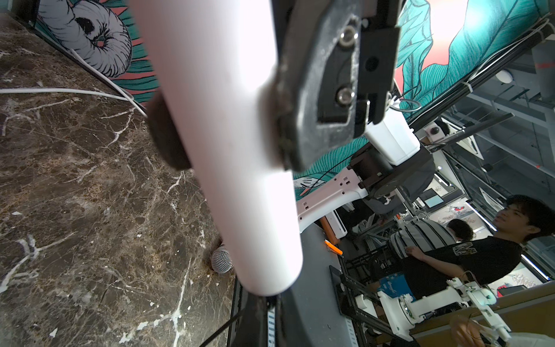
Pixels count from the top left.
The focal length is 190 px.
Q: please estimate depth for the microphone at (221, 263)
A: Roughly 427 mm.
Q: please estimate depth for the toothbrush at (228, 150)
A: Roughly 39 mm.
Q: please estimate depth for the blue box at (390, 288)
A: Roughly 985 mm.
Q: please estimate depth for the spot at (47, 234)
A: Roughly 286 mm.
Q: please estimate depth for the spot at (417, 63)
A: Roughly 578 mm.
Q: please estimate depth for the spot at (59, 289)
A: Roughly 264 mm.
